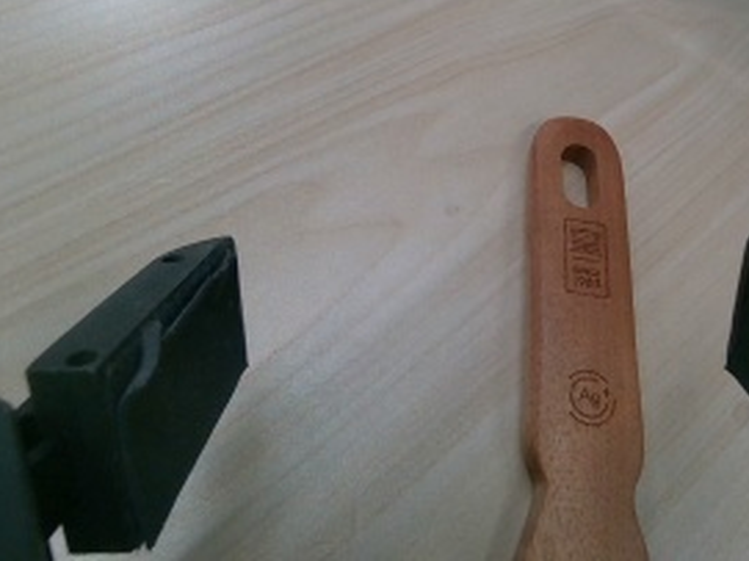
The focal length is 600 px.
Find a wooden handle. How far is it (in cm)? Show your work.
Pixel: (581, 371)
Edge pixels: (532, 339), (634, 339)
Size in the image = 634 - 532 = 102 px
Real size: about 2.4 cm
Distance = focal length * real size / size in the image = 600 * 2.4 / 102 = 14.1 cm
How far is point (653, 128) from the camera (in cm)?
18.1
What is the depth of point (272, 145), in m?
0.155
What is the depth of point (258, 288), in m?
0.136
